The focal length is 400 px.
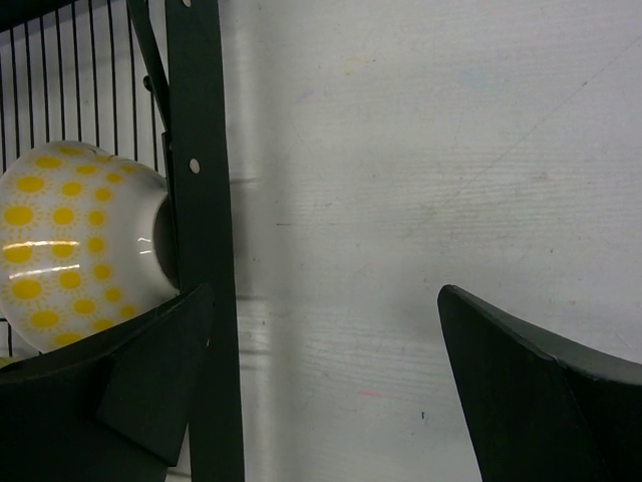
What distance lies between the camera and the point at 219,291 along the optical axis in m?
0.217

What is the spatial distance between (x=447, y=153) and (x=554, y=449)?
0.564ft

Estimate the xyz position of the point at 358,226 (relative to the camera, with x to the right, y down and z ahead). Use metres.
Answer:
(0.018, -0.012, 0.237)

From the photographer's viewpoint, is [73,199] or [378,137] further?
[378,137]

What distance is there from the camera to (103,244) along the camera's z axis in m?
0.173

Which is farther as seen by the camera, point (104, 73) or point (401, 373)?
point (104, 73)

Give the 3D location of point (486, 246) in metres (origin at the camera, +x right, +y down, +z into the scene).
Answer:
(0.084, 0.000, 0.212)

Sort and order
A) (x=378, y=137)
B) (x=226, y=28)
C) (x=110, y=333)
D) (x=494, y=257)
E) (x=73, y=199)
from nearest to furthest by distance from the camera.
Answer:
(x=110, y=333) < (x=73, y=199) < (x=494, y=257) < (x=378, y=137) < (x=226, y=28)

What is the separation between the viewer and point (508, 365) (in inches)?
3.66

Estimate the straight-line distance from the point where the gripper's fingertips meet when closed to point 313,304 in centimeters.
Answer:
10.1

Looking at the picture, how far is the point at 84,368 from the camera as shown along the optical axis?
0.239 ft

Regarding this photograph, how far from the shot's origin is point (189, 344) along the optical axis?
0.123 metres

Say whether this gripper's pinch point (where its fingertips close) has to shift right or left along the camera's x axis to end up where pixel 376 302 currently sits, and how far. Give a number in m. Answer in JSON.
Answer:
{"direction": "right", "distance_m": 0.030}

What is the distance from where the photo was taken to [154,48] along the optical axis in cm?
19.7

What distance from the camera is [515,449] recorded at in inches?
3.53

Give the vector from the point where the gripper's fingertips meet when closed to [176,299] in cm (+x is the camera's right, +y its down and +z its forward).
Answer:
(-4.7, -0.1, -2.6)

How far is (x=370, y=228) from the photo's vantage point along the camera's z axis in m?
0.235

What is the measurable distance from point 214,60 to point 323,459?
25.0 centimetres

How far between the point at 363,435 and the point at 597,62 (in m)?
0.237

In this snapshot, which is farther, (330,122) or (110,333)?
(330,122)

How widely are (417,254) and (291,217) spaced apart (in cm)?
8.3

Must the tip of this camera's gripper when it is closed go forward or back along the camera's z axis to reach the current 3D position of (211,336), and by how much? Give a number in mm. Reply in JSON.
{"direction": "forward", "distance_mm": 58}

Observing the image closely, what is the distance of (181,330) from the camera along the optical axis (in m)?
0.117

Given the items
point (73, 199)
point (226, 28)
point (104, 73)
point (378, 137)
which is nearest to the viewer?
point (73, 199)

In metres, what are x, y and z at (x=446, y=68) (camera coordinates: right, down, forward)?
(0.066, -0.100, 0.219)

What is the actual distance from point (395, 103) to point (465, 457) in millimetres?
203

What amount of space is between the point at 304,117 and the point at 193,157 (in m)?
0.078
